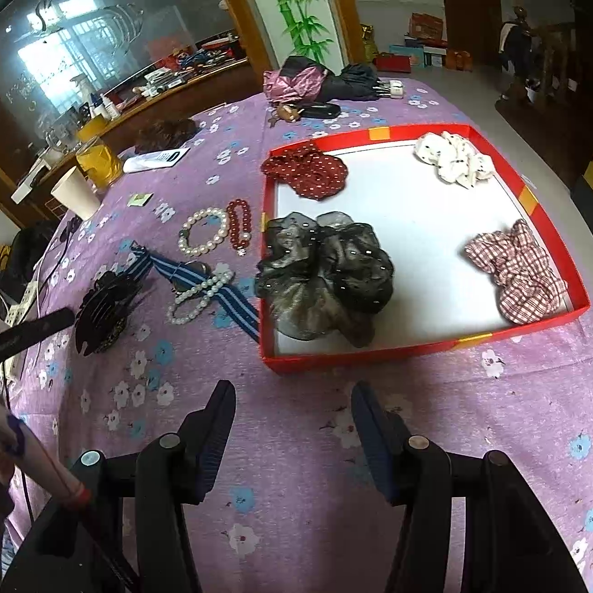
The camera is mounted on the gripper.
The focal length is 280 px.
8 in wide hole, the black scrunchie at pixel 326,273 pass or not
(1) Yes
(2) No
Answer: (1)
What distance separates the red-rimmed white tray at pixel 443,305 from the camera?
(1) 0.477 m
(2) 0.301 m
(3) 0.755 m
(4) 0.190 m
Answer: (4)
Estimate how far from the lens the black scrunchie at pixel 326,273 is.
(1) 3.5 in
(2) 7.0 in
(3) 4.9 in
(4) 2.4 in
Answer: (2)
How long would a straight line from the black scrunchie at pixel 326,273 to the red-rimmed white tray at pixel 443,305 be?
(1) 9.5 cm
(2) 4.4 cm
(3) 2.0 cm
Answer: (1)
